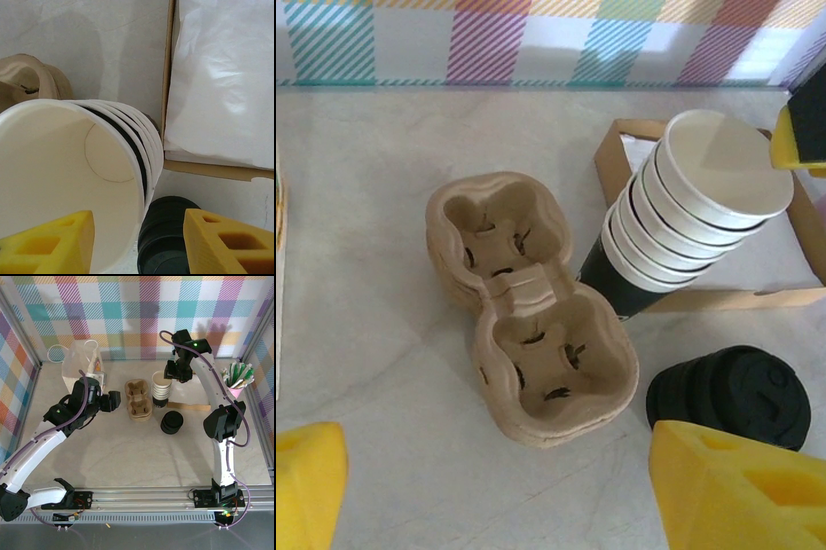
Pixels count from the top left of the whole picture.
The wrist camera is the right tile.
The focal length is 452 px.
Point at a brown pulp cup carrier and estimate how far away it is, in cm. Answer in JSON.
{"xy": [530, 310], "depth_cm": 33.4}
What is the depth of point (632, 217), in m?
0.312
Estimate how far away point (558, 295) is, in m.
0.343
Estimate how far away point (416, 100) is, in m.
0.526
